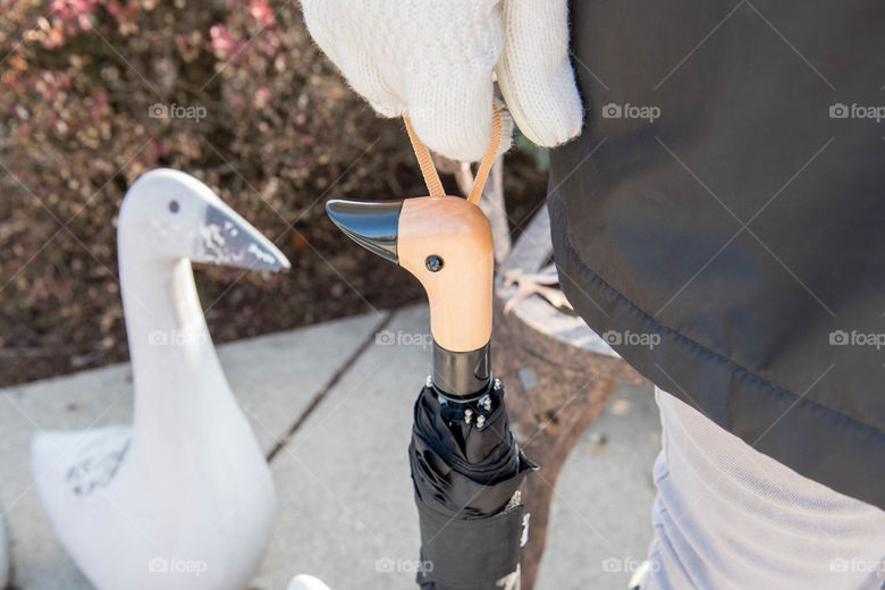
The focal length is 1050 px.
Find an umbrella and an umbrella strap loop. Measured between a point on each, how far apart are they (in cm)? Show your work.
Umbrella: pixel (457, 420), depth ~ 64.8 cm
Umbrella strap loop: pixel (435, 173), depth ~ 64.1 cm
Offset across the image ~ 15.2 cm
Depth offset = 64.8 - 64.1 = 0.7 cm
Total distance = sqrt(offset across the image**2 + depth offset**2) = sqrt(15.2**2 + 0.7**2) = 15.2 cm
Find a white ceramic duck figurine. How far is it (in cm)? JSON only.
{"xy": [180, 435], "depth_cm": 98.1}
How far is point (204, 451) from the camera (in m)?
1.000
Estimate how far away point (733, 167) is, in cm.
52.9
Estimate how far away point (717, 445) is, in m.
0.624
